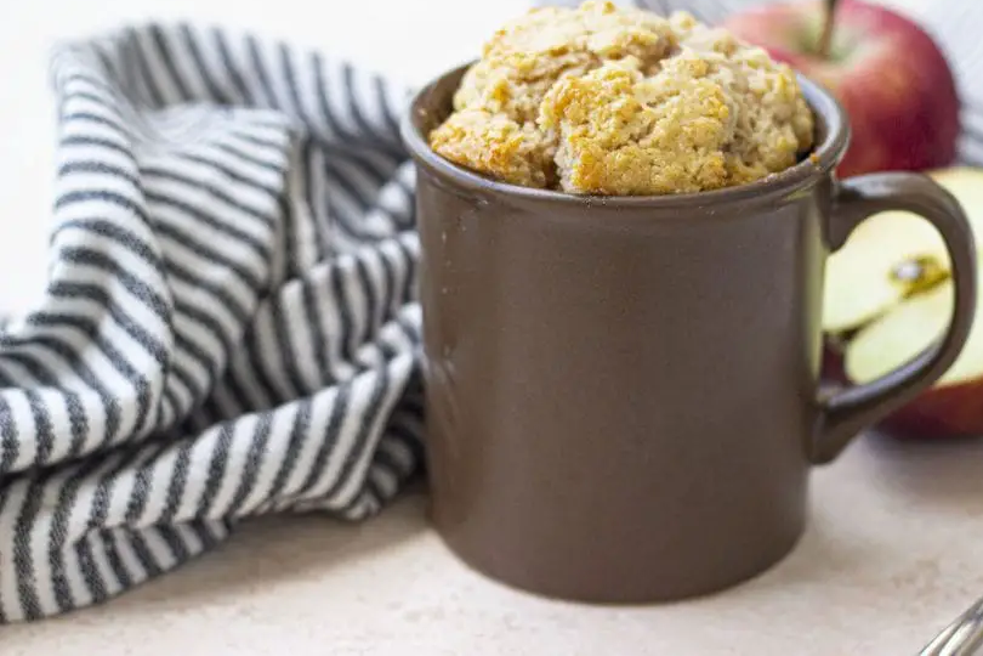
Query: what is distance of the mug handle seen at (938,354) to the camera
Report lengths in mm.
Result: around 534 mm
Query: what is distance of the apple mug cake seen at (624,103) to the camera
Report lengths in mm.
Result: around 492 mm
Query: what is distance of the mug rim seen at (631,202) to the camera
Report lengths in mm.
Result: around 485 mm
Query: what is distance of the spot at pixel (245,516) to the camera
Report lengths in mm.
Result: around 552 mm
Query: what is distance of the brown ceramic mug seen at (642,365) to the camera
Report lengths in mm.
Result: around 504 mm
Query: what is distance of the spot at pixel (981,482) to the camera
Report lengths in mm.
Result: around 571 mm
